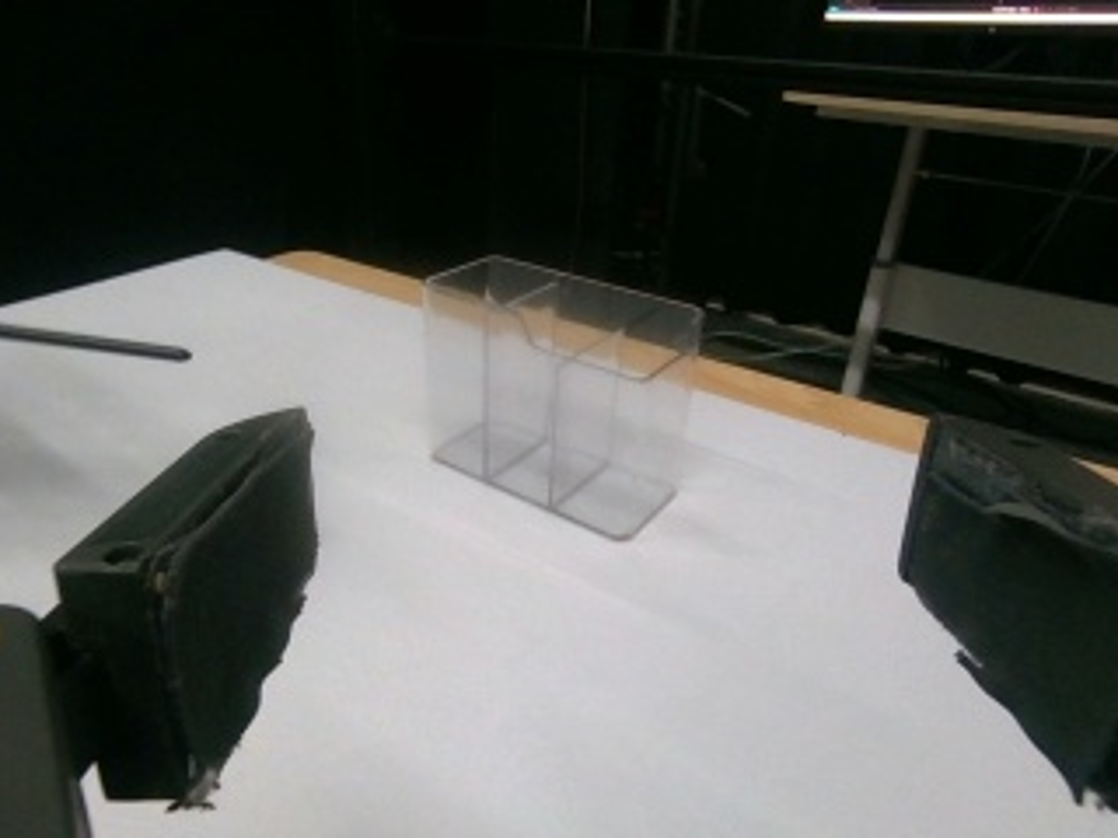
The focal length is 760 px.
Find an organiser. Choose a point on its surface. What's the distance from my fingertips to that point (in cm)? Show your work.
Where the fingertips would meet: pixel (592, 476), depth ≈ 11.2 cm
Organiser: pixel (564, 389), depth ≈ 34.1 cm
Ahead = object depth - fingertip depth = 34.1 - 11.2 = 22.9 cm
Right of the fingertips ≈ 0.6 cm
Down from the fingertips ≈ -2.2 cm
Straight-line distance = √(ahead² + right² + down²) = √(22.9² + 0.6² + (-2.2)²) = 23.0 cm
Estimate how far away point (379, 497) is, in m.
0.39
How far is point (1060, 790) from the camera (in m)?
0.25
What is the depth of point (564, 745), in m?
0.26
